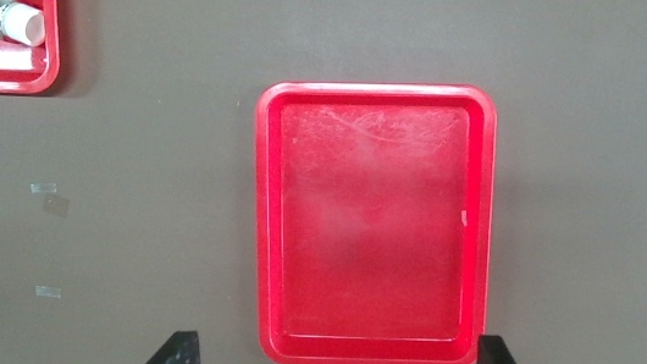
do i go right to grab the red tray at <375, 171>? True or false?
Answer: true
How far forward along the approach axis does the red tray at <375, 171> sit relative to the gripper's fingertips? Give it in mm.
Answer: ~398 mm
